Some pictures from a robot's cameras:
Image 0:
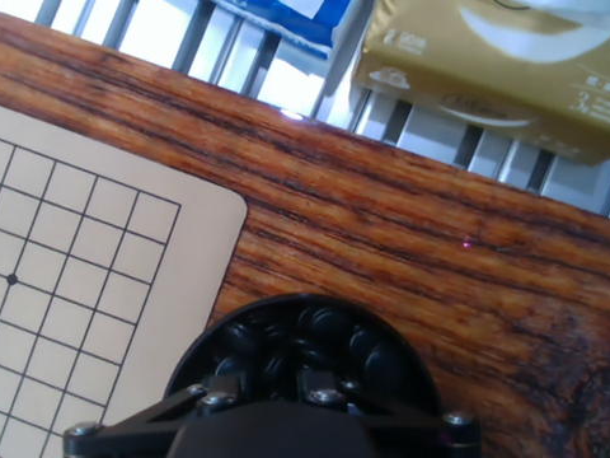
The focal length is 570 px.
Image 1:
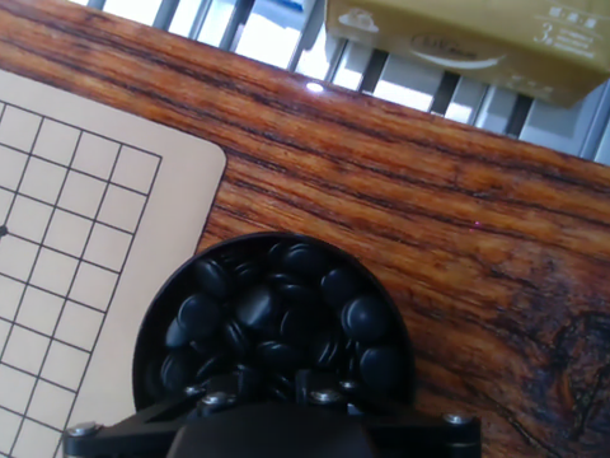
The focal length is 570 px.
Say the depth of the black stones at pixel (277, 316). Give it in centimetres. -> Approximately 26.7 cm
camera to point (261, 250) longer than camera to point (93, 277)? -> No
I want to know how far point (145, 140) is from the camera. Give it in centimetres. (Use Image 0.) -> Approximately 30.5 cm
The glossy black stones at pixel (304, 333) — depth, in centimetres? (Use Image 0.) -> Approximately 26.2 cm
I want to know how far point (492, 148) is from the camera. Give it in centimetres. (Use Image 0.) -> Approximately 31.0 cm
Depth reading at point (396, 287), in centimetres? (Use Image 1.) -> Approximately 30.6 cm
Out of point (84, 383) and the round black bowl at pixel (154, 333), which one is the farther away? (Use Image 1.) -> Point (84, 383)
